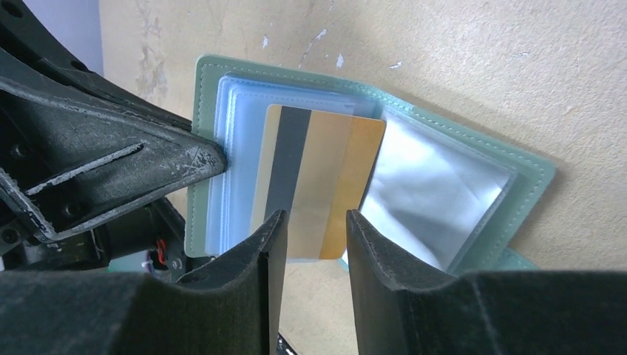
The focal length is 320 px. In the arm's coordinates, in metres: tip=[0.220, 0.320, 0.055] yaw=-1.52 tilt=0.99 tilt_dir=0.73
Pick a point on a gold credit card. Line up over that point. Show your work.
Gold credit card: pixel (326, 185)
Spot straight below the gripper: (336, 209)
Gap right in the image ≈ -0.002 m
Gap up in the image ≈ 0.013 m
Image right, in the arm's axes = (cos(yaw), sin(yaw)) = (cos(-1.52), sin(-1.52)) = (0.051, -0.999)
Image up, in the arm's axes = (-sin(yaw), cos(yaw)) = (0.999, 0.051)
Move = gap right × image right + gap up × image up = -0.002 × (0.051, -0.999) + 0.013 × (0.999, 0.051) = (0.013, 0.003) m
Target = tip + move = (0.220, 0.320) + (0.013, 0.003) = (0.233, 0.323) m
Length of the move = √(0.013² + 0.003²) = 0.013 m
Already lined up (within 0.02 m)? 0.013 < 0.02, so yes
